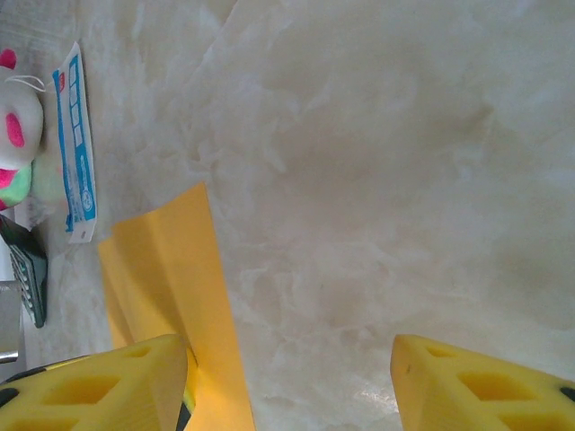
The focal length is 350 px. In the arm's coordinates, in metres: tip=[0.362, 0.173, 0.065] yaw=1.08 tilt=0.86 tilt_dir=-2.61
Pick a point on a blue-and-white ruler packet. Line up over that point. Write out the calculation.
Blue-and-white ruler packet: pixel (75, 135)
Where the gripper would land: (389, 309)
Offset right in the picture ~ -0.328 m
Offset up in the picture ~ 0.108 m
Picture right, in the arm's axes = (cos(yaw), sin(yaw)) = (cos(1.08), sin(1.08)) = (0.471, 0.882)
Picture up, in the arm's axes = (-sin(yaw), cos(yaw)) = (-0.882, 0.471)
Move = offset right * picture right + offset up * picture up = -0.328 * (0.471, 0.882) + 0.108 * (-0.882, 0.471) = (-0.250, -0.238) m
Target = tip + move = (0.362, 0.173) + (-0.250, -0.238) = (0.112, -0.065) m
Length of the move = sqrt((-0.250)**2 + (-0.238)**2) = 0.345 m
Lined up before moving (within 0.02 m)? 0.345 >= 0.02, so no
